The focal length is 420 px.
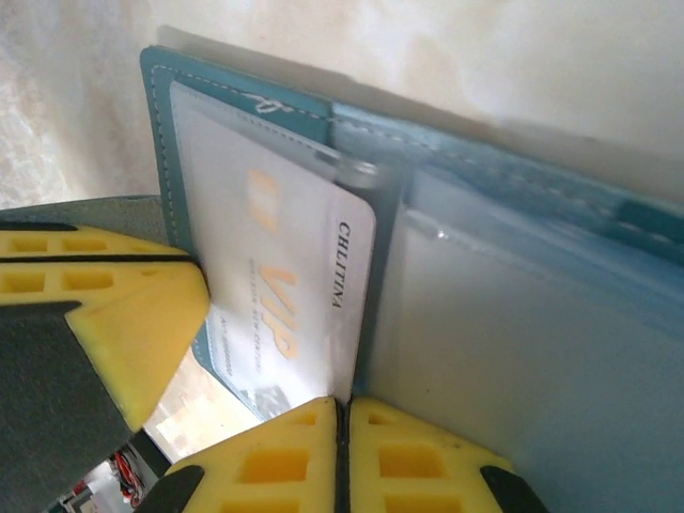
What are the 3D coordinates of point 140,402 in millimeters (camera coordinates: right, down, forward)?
(-47, 33, 97)

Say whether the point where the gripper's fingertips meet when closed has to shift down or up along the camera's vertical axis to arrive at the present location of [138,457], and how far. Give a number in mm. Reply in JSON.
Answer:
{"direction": "down", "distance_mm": 99}

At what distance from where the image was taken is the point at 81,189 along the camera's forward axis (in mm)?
177

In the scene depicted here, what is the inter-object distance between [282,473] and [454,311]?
1.61 inches

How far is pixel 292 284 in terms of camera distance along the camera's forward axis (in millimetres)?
90

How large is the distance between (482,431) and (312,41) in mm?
71

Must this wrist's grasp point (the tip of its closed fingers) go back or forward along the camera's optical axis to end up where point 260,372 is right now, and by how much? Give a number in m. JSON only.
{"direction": "forward", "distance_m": 0.021}

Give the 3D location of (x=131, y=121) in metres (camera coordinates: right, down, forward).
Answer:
(-0.062, -0.041, 0.124)

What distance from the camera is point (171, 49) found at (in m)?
0.091

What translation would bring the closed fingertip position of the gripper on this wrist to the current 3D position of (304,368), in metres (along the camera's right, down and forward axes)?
(-0.009, -0.011, 0.004)

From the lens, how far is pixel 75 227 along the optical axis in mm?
117

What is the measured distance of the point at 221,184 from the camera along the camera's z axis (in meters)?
0.094

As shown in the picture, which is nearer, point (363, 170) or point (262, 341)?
point (363, 170)

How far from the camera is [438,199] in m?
0.062

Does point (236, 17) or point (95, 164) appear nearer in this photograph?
point (236, 17)

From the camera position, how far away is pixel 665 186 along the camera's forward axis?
46 millimetres

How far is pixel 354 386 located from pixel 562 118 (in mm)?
65

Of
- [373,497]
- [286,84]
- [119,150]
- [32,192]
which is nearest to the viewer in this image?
[373,497]

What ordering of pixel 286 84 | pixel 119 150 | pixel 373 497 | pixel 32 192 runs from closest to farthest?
pixel 373 497
pixel 286 84
pixel 119 150
pixel 32 192

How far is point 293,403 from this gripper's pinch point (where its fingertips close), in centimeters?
1.9

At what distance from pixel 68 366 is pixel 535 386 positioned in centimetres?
8.6

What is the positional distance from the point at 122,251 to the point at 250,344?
0.041m

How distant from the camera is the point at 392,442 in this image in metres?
0.071

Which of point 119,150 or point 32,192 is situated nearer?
point 119,150

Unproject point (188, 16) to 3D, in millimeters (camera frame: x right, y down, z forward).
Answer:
(-33, -52, 89)

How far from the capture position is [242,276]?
10.3 centimetres

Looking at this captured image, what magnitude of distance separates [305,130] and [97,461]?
0.087 meters
